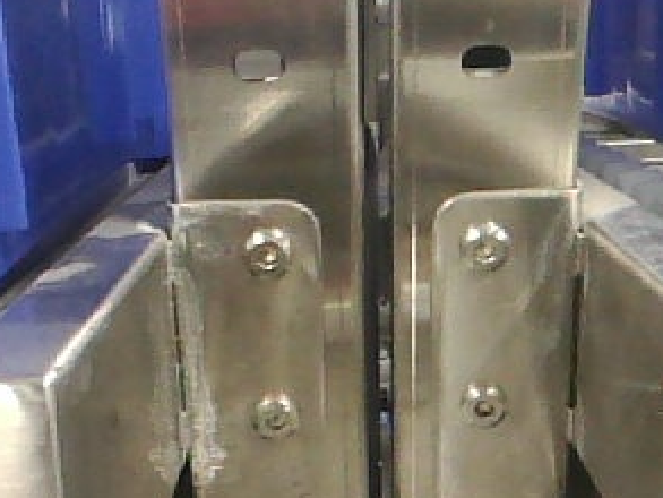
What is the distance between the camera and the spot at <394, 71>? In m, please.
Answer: 0.287 metres.
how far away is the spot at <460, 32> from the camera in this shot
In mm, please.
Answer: 283 millimetres.
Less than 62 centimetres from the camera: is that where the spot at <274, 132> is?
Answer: Yes.
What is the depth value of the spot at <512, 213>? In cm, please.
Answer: 29.2 centimetres.
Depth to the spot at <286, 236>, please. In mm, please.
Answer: 293 millimetres.
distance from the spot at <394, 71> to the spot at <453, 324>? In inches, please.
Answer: 2.7 inches.
